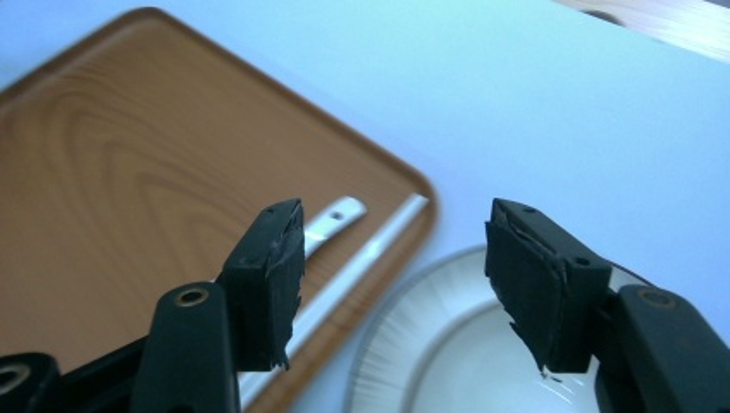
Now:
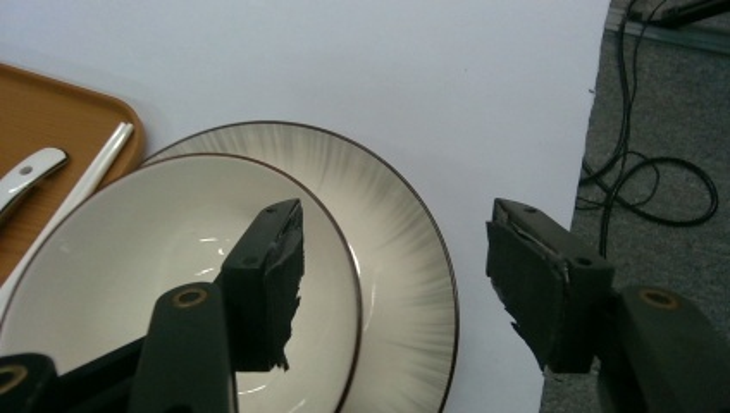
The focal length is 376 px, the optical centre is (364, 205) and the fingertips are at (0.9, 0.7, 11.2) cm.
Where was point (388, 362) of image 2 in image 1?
out of view
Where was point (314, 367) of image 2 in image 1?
out of view
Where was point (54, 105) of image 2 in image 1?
[358, 159]
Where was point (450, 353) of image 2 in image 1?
out of view
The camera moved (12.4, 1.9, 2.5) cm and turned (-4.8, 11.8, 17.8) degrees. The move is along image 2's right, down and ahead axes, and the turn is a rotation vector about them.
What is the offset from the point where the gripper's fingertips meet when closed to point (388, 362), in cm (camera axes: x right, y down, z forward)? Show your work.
Match in image 1: out of view, so can't triangulate
Estimated depth ≈ 16.7 cm
Right of the camera = (x - centre x) · depth / focal length = (388 - 364) · 16.7 / 376 = 1.1 cm
Down from the camera = (y - centre y) · depth / focal length = (362 - 205) · 16.7 / 376 = 7.0 cm
Offset = (right, down, depth) - fingertips = (1.1, 7.0, 16.7) - (0.9, 0.7, 11.2) = (0.2, 6.3, 5.5) cm
If I closed now, would that point be between the fingertips? no
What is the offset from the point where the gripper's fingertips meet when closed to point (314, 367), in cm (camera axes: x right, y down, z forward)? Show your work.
Match in image 1: out of view, so can't triangulate
Estimated depth ≈ 16.7 cm
Right of the camera = (x - centre x) · depth / focal length = (314 - 364) · 16.7 / 376 = -2.2 cm
Down from the camera = (y - centre y) · depth / focal length = (367 - 205) · 16.7 / 376 = 7.2 cm
Offset = (right, down, depth) - fingertips = (-2.2, 7.2, 16.7) - (0.9, 0.7, 11.2) = (-3.1, 6.5, 5.5) cm
If I closed now, would that point be between the fingertips? no
